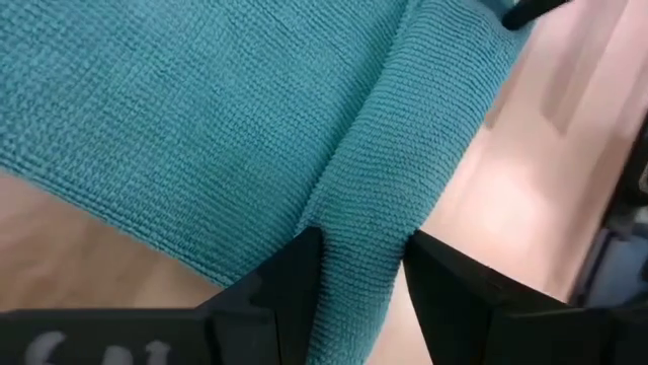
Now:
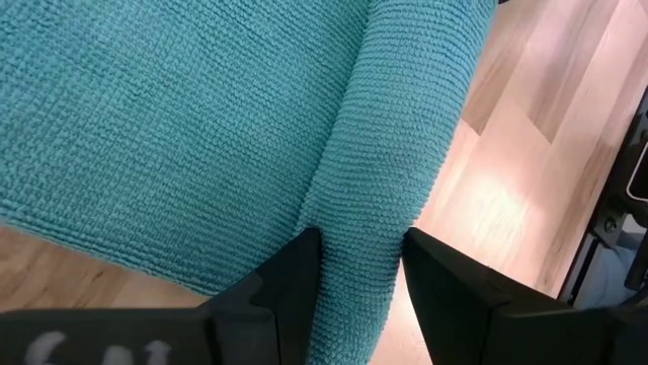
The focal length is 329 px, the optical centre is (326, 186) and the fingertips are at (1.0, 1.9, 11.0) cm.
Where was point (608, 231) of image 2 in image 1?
[622, 224]
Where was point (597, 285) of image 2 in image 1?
[611, 279]
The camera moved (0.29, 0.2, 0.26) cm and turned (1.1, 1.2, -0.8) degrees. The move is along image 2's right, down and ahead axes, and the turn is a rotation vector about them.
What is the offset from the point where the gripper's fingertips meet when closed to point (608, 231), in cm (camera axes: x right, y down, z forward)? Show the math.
Match in image 1: (622, 224)
Lens distortion: small
Corrected for the turn = (622, 224) rotated by (-1.1, -1.2, 0.8) degrees = (610, 234)
Shift in y = 234 - 231 = 3 px, too small to triangulate
Estimated depth ≈ 19.0 cm
Right of the camera ≈ 16.5 cm
Down from the camera ≈ 2.7 cm
Offset = (right, down, depth) - fingertips = (16.5, 2.7, 19.0) - (1.0, 1.9, 11.0) = (15.5, 0.8, 8.0) cm
Would the fingertips close on that exact spot? no
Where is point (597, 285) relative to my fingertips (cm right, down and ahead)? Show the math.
Match in image 1: (611, 279)
Lens distortion: small
Corrected for the turn = (611, 279) rotated by (-1.1, -1.2, 0.8) degrees = (599, 288)
Shift in y = 288 - 285 = 3 px, too small to triangulate
Estimated depth ≈ 18.6 cm
Right of the camera ≈ 15.6 cm
Down from the camera ≈ 5.7 cm
Offset = (right, down, depth) - fingertips = (15.6, 5.7, 18.6) - (1.0, 1.9, 11.0) = (14.6, 3.8, 7.6) cm
Would the fingertips close on that exact spot? no
